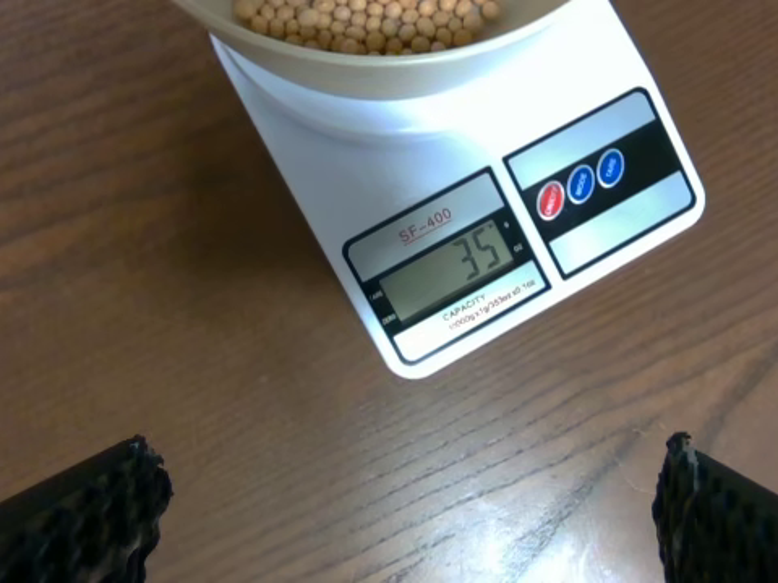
(1) What side-to-side motion aligns the claw with the scale near (485, 191) (cm)? Leave out the unit. Count right as positive.
Solution: 2.9
(2) my fingertips and the white bowl near (363, 78): how far apart (cm)? Leave out the unit.
Solution: 10.1
(3) Is the scale near (485, 191) beyond where the jaws end up after a 24 cm advance along their pointing direction?
Solution: No.
(4) Up or down from the gripper's aim in the wrist cam: how far to the scale near (485, 191) (cm)? Leave out the unit. Positive means up.
Solution: 1.5
